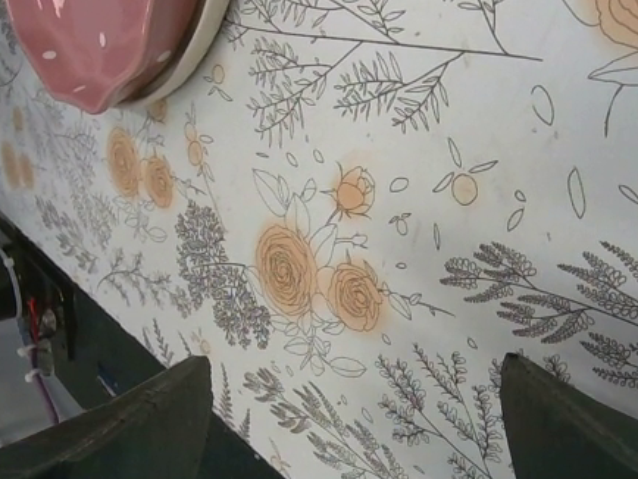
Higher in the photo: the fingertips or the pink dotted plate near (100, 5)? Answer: the pink dotted plate near (100, 5)
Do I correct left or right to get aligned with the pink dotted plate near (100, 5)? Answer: left
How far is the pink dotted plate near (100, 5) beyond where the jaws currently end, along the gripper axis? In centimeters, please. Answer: 18.8 centimeters
